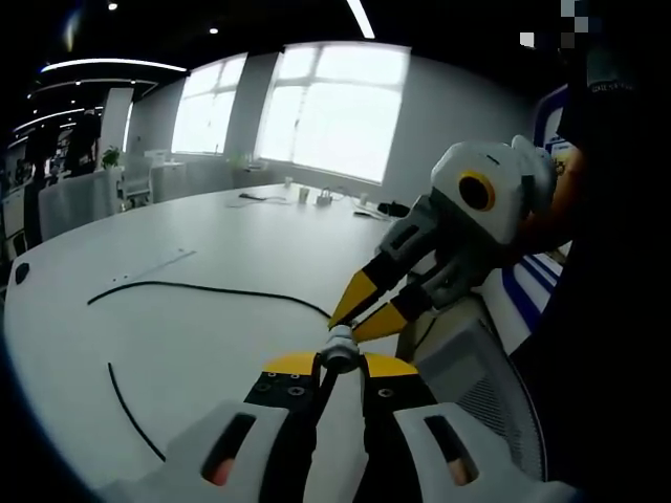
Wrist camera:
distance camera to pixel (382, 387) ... 7.4 cm
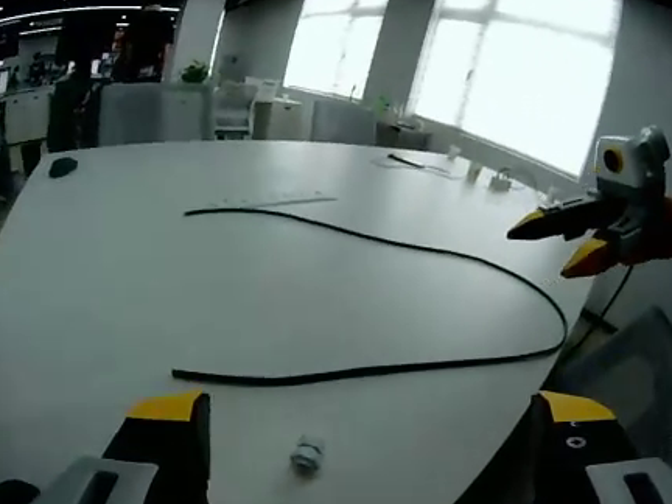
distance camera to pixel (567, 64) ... 179.3 cm
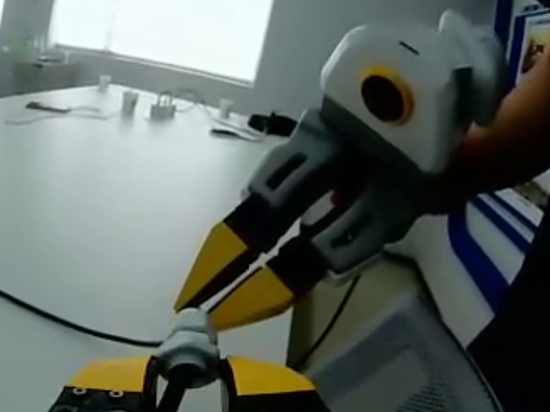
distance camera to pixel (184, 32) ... 234.2 cm
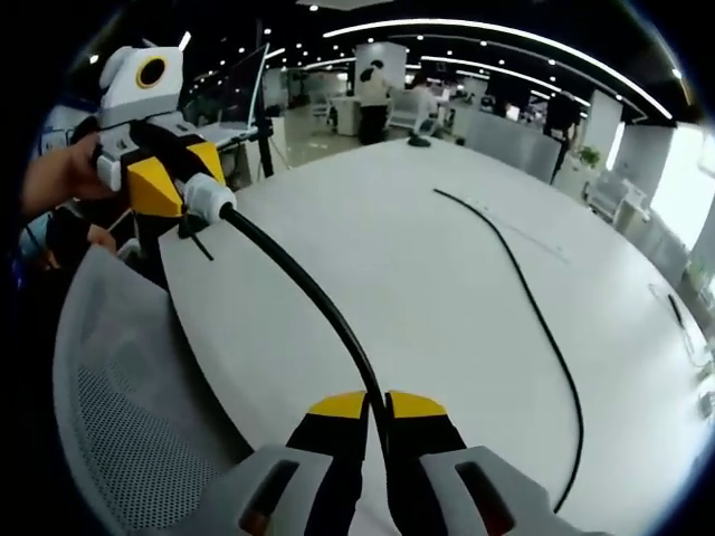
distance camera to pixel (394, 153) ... 75.0 cm
